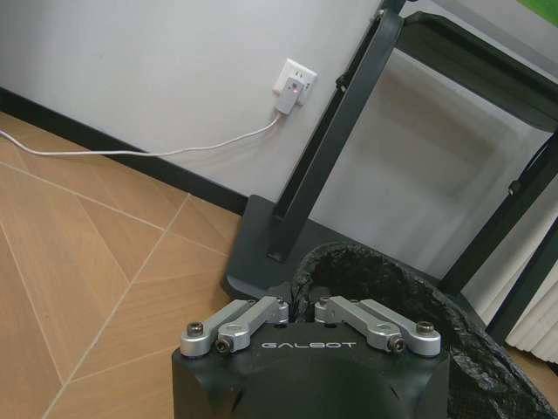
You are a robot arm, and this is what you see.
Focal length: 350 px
Query: How far into the scene is the surface at (455, 235), counting from the camera? Tell me briefly.
Result: About 1038mm from the camera.
Query: Is the surface at (64, 265) more remote from the camera than the surface at (302, 71)? Return a boolean.
Result: false
Query: Estimate the camera's range to the surface at (482, 77). Answer in a sentence.
Result: It's 667mm away.
